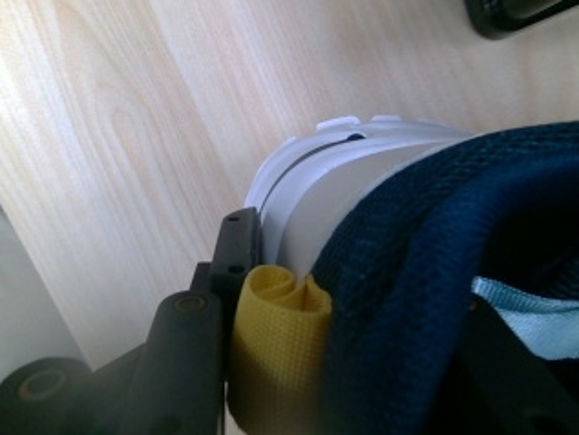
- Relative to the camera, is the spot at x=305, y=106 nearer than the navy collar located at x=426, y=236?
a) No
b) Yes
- a
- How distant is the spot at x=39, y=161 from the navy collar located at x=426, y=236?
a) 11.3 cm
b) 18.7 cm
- b
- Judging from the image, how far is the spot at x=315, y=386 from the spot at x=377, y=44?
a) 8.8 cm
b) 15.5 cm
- b
